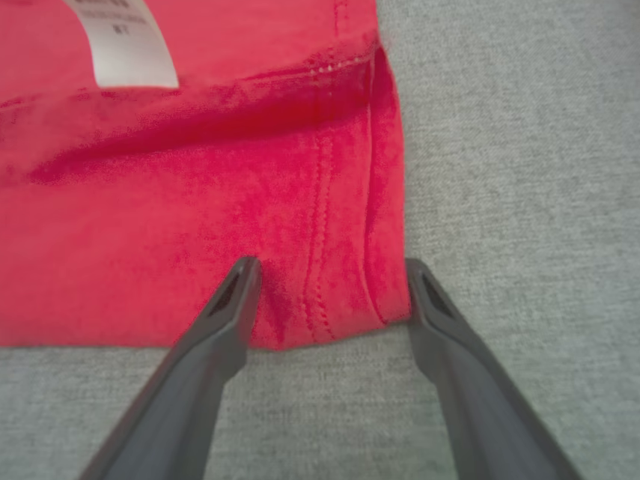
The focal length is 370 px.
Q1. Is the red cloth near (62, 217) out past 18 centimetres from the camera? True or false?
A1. False.

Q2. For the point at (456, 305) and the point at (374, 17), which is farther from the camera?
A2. point at (374, 17)

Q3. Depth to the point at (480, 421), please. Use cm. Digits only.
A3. 6.4

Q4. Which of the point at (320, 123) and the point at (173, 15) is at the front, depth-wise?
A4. point at (320, 123)

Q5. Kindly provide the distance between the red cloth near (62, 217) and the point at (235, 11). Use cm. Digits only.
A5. 11.6

